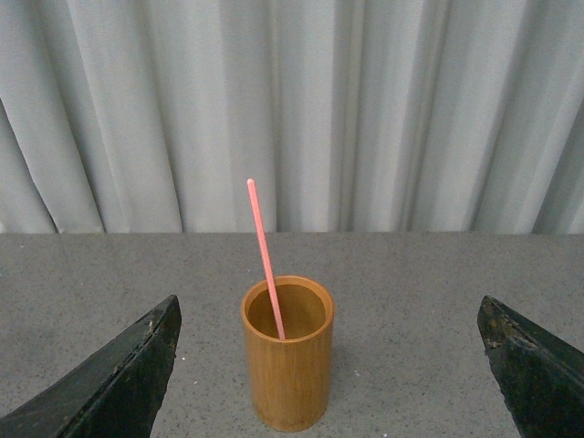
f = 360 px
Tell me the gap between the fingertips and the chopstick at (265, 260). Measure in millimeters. about 237 millimeters
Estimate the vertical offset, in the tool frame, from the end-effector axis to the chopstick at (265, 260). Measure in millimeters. down 127 millimeters
